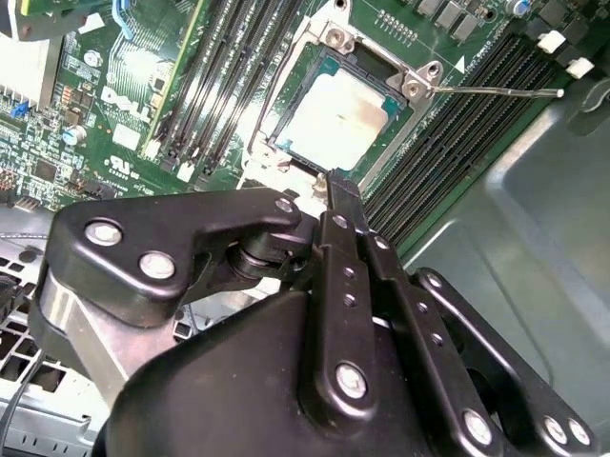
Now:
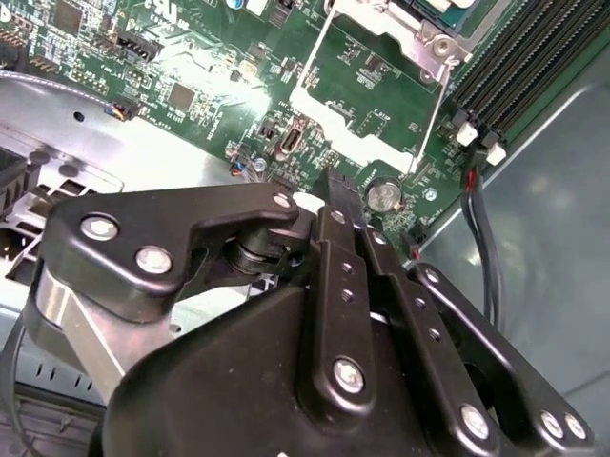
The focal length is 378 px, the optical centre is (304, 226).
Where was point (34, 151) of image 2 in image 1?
[24, 251]
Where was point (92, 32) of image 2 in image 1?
[65, 180]
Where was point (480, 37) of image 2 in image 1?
[368, 185]
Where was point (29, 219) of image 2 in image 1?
[17, 319]
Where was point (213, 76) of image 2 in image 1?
hidden
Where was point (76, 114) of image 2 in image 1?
hidden
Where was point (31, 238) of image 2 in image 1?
[18, 336]
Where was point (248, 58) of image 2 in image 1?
hidden
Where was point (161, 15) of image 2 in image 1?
[117, 169]
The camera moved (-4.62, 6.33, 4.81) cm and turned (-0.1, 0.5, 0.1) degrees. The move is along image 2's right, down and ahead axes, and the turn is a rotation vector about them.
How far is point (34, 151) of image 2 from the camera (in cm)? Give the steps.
Match in image 1: (24, 251)
Lens distortion: small
Without the rotation = (24, 251) rotated by (0.1, -0.5, -0.1) degrees = (19, 251)
Shift in y = 251 - 151 = 100 px
Pixels from centre = 251 - 226 = 25 px
Depth = (focal length × move down - pixels from centre × move ahead) / shift = (378 × 6.33 - 25 × 4.81) / 100 = (2392.74 - 120.25) / 100 = 2272.49 / 100 = 22.7 cm
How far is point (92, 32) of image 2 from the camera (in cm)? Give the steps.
Match in image 1: (65, 180)
Lens distortion: small
Without the rotation = (65, 180) rotated by (0.1, -0.5, -0.1) degrees = (60, 179)
Shift in y = 179 - 32 = 147 px
Pixels from centre = 179 - 226 = -47 px
Depth = (focal length × move down - pixels from centre × move ahead) / shift = (378 × 6.33 - (-47) × 4.81) / 147 = (2392.74 - (-226.07)) / 147 = 2618.81 / 147 = 17.8 cm
